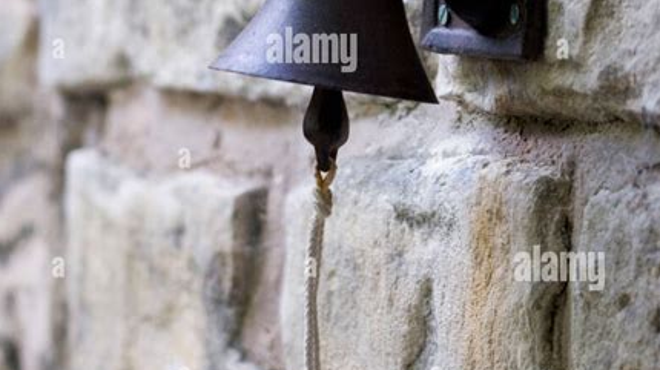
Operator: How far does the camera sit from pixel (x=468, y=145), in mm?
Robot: 1394
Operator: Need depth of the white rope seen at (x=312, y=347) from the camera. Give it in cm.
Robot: 135.7
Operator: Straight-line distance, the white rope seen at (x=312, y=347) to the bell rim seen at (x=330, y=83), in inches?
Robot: 5.7
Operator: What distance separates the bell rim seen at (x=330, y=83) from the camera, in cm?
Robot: 128.4
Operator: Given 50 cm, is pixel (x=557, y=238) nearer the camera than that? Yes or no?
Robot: No
